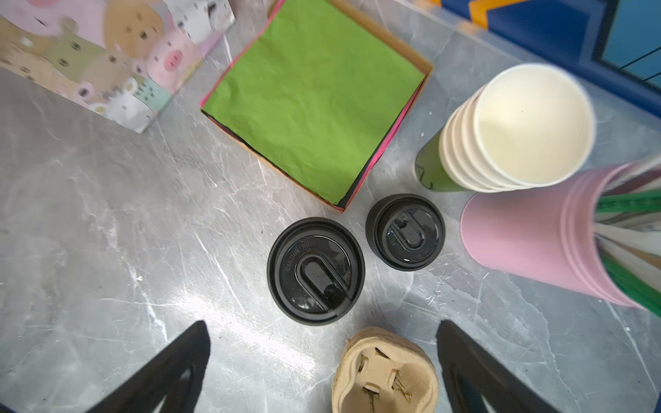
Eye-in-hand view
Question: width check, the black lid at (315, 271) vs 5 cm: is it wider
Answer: Yes.

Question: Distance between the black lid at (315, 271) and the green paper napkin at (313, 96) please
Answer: 19.7 cm.

